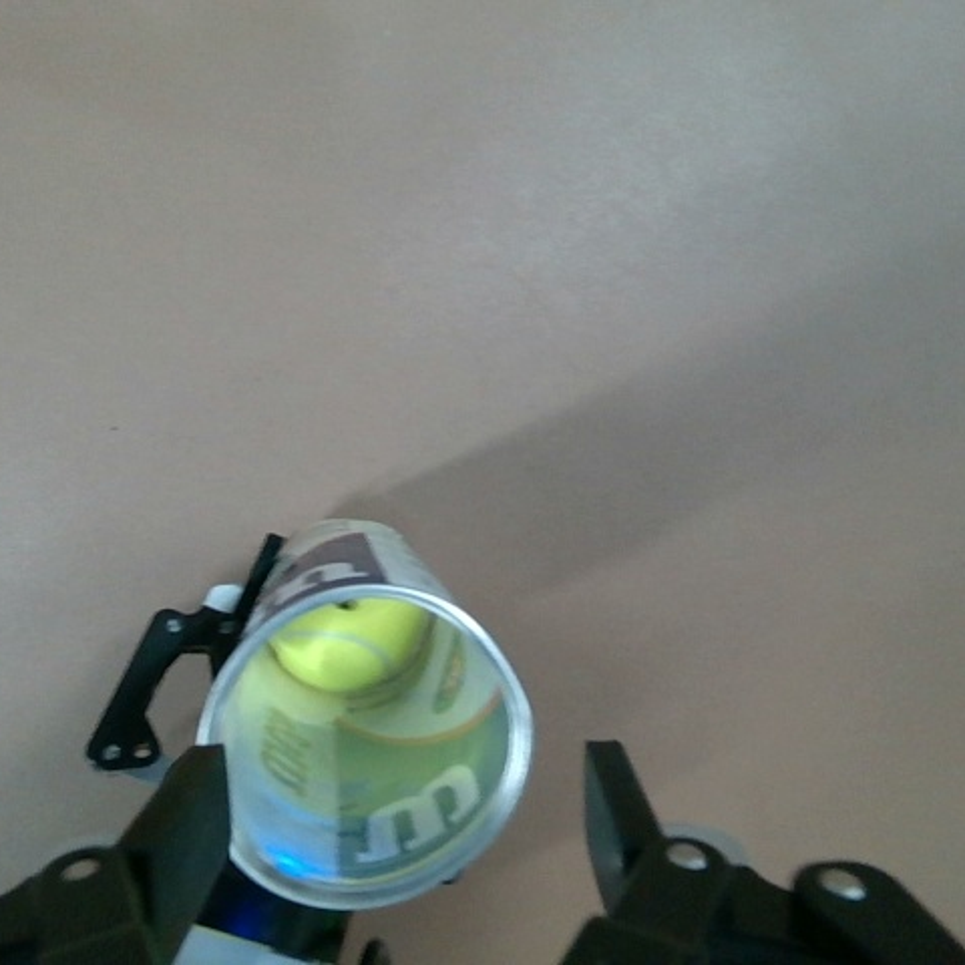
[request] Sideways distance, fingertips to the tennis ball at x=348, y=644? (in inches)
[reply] left by 1.2 in
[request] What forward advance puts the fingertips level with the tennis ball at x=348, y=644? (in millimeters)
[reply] 145 mm
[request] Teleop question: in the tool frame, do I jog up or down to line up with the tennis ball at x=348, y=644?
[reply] down
